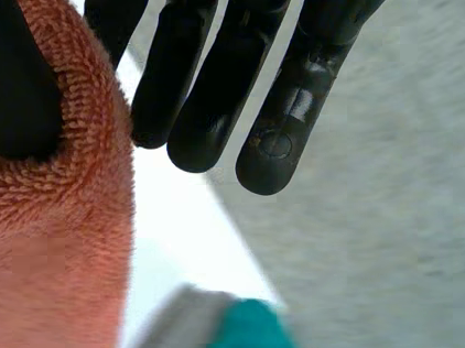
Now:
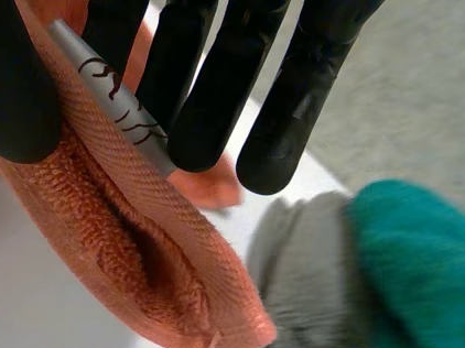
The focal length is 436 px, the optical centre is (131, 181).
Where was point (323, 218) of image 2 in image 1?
[205, 317]
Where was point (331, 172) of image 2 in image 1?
[255, 258]
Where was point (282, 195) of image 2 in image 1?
[198, 278]
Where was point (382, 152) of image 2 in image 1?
[298, 254]
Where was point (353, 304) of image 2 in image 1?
out of view
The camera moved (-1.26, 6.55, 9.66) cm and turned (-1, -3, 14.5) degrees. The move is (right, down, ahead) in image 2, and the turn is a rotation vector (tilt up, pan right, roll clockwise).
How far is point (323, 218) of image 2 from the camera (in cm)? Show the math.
In image 1: (205, 317)
Lens distortion: small
Without the rotation = (205, 317) rotated by (1, 3, -14.5) degrees = (259, 285)
Parallax in y = 285 - 218 = 67 px
Pixels from centre = 285 - 181 = 104 px
Depth = (focal length * move down - pixels from centre * move ahead) / parallax = (436 * 6.55 - 104 * 9.66) / 67 = (2855.8 - 1004.64) / 67 = 1851.16 / 67 = 27.6 cm
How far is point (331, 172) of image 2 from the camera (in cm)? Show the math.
In image 1: (255, 258)
Lens distortion: small
Without the rotation = (255, 258) rotated by (1, 3, -14.5) degrees = (294, 215)
Parallax in y = 215 - 172 = 43 px
Pixels from centre = 215 - 181 = 34 px
Depth = (focal length * move down - pixels from centre * move ahead) / parallax = (436 * 6.55 - 34 * 9.66) / 43 = (2855.8 - 328.44) / 43 = 2527.36 / 43 = 58.8 cm
